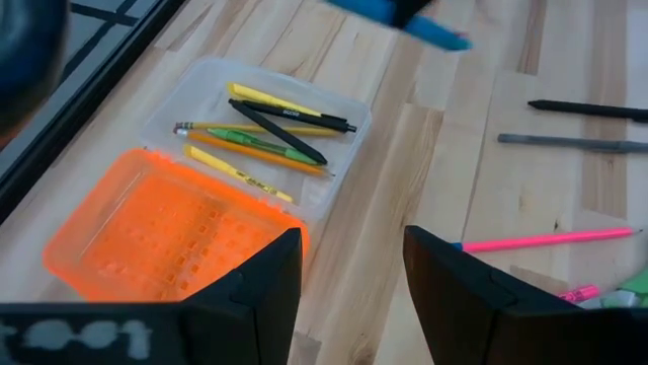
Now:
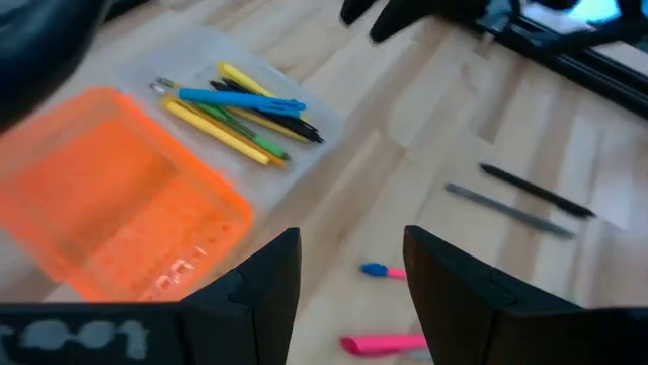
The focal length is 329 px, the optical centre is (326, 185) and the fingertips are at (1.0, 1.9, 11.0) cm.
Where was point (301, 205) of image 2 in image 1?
[353, 204]
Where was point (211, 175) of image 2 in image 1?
[255, 204]
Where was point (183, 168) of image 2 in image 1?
[228, 203]
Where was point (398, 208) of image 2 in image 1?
[453, 178]
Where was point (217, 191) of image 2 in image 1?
[266, 216]
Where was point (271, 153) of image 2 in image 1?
[306, 163]
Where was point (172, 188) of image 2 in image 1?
[224, 225]
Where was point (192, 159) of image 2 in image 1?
[233, 192]
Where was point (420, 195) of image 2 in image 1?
[473, 157]
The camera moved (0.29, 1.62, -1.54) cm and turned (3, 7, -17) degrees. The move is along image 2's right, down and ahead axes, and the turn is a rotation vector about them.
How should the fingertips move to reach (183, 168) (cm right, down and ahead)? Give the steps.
Same point in image 1: (228, 203)
Lens distortion: small
Corrected for the turn = (228, 203) rotated by (-3, -7, 17) degrees = (179, 184)
Disparity in y = 184 - 168 = 16 px
Pixels from centre = 184 - 185 = -1 px
Depth = (focal length * move down - pixels from centre * move ahead) / disparity = (329 * 1.62 - (-1) * (-1.54)) / 16 = (532.98 - 1.54) / 16 = 531.44 / 16 = 33.2 cm
Right of the camera = (x - centre x) * depth / focal length = (183 - 326) * 33.2 / 329 = -14.4 cm
Down from the camera = (y - centre y) * depth / focal length = (168 - 185) * 33.2 / 329 = -1.7 cm
From the fingertips = (right, down, depth) - fingertips = (-14.4, -1.7, 33.2) - (1.0, 1.9, 11.0) = (-15.4, -3.6, 22.2) cm
If I closed now, would that point be between the fingertips? no
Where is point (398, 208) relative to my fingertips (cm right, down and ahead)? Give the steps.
Same point in image 1: (453, 178)
Lens distortion: small
Corrected for the turn = (453, 178) rotated by (-3, -7, 17) degrees = (404, 225)
Disparity in y = 225 - 208 = 17 px
Pixels from centre = 225 - 185 = 40 px
Depth = (focal length * move down - pixels from centre * move ahead) / disparity = (329 * 1.62 - 40 * (-1.54)) / 17 = (532.98 - (-61.6)) / 17 = 594.58 / 17 = 35.0 cm
Right of the camera = (x - centre x) * depth / focal length = (398 - 326) * 35.0 / 329 = 7.7 cm
Down from the camera = (y - centre y) * depth / focal length = (208 - 185) * 35.0 / 329 = 2.4 cm
From the fingertips = (right, down, depth) - fingertips = (7.7, 2.4, 35.0) - (1.0, 1.9, 11.0) = (6.7, 0.5, 24.0) cm
If I closed now, would that point be between the fingertips? no
